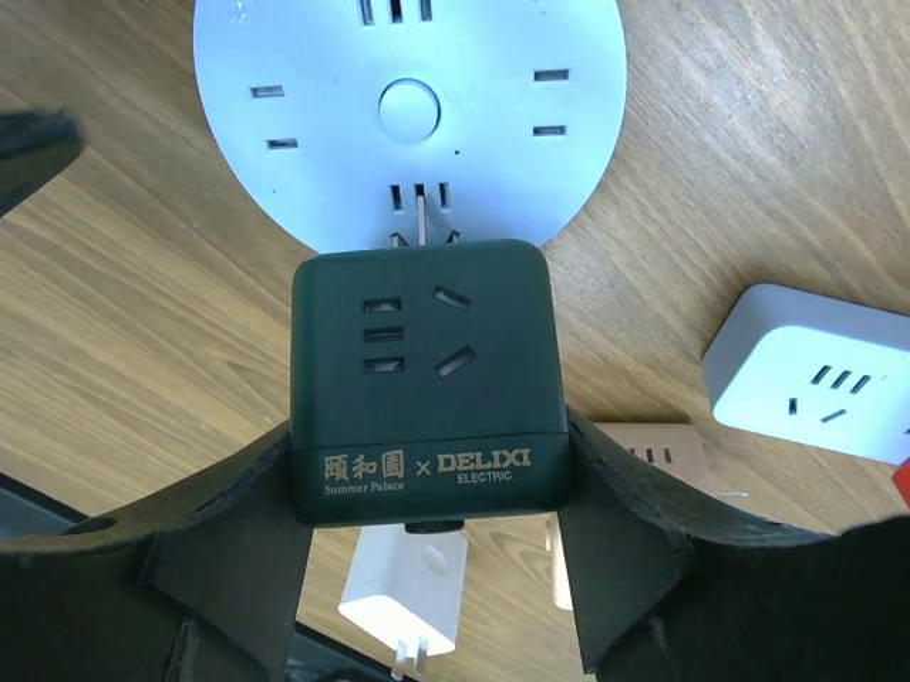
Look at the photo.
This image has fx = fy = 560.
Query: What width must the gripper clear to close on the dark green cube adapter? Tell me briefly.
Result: About 0.054 m, judging by the image.
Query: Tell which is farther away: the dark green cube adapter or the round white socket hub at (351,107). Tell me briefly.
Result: The round white socket hub.
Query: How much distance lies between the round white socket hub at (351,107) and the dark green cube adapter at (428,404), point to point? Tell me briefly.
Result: About 0.073 m.
